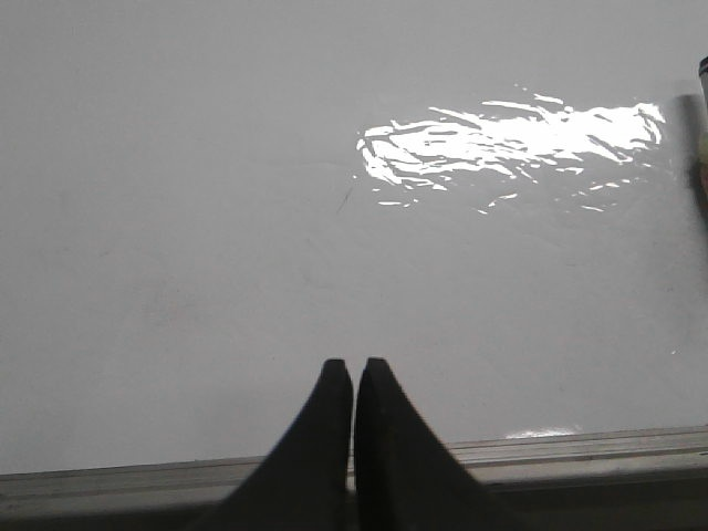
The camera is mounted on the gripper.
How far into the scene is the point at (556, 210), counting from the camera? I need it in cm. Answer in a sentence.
The distance between the lens and the point at (556, 210) is 29.0 cm.

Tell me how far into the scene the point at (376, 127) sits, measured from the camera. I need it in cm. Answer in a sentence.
As far as I can tell, the point at (376, 127) is 30.5 cm from the camera.

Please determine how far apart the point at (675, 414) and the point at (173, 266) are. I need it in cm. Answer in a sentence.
Measured point to point, the point at (675, 414) and the point at (173, 266) are 25.1 cm apart.

